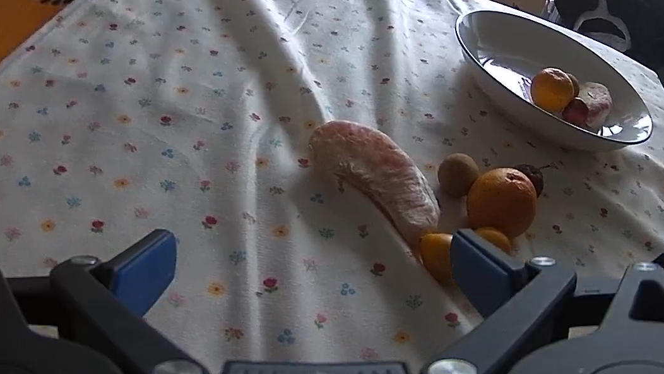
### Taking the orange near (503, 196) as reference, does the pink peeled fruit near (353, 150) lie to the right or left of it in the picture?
left

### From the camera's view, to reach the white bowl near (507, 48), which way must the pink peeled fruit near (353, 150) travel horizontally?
right

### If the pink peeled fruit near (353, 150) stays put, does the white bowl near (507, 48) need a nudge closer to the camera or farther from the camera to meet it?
closer

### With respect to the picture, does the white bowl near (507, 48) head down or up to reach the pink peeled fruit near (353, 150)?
down

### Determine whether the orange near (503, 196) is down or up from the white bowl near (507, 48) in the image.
down

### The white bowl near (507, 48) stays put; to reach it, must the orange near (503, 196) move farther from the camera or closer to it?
farther

